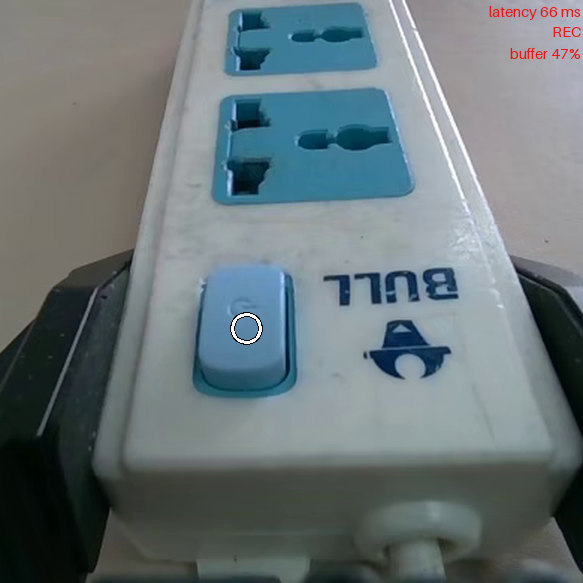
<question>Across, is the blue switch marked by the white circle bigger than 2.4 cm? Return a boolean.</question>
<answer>False</answer>
